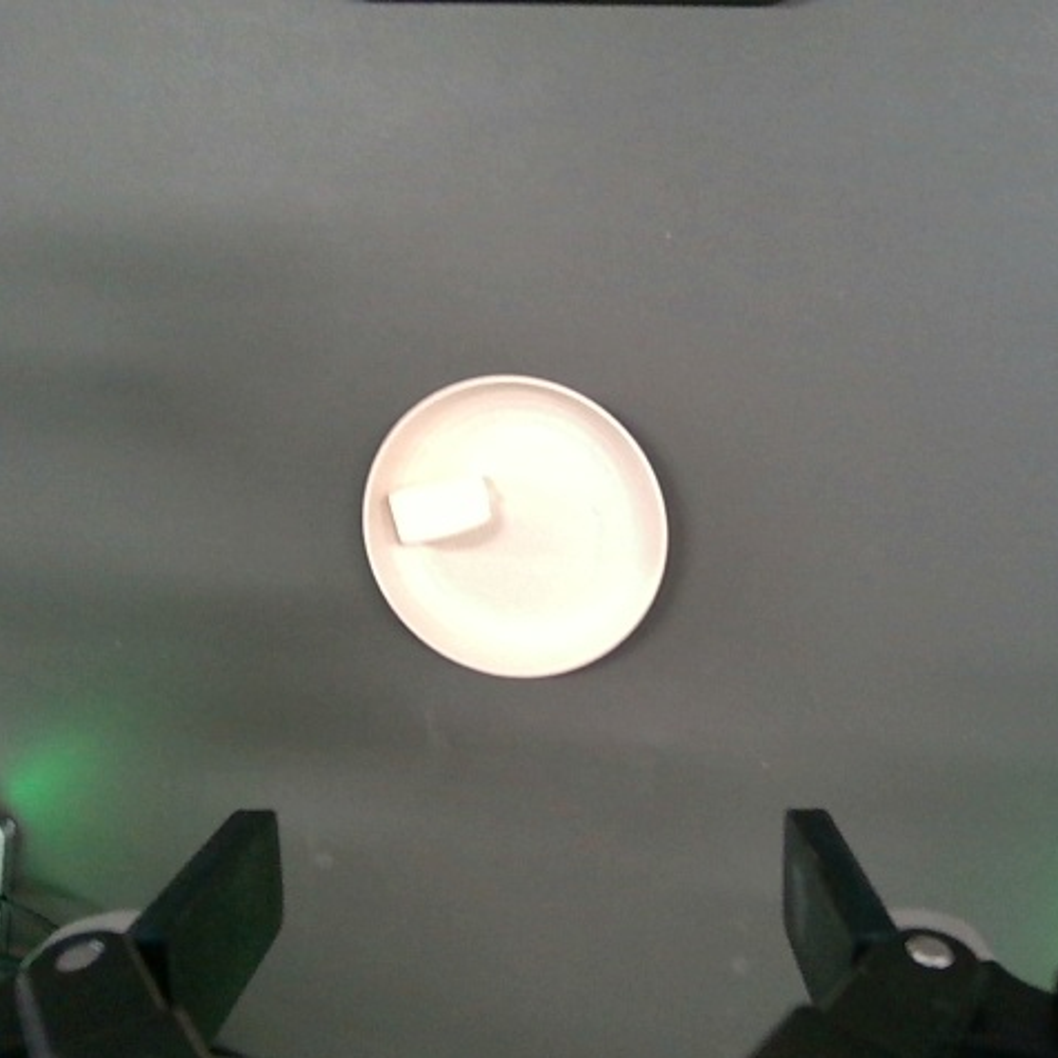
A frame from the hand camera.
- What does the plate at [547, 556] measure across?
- About 19.5 cm, judging by the image.
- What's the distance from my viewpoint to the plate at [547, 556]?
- It's roughly 56.4 cm from the lens.
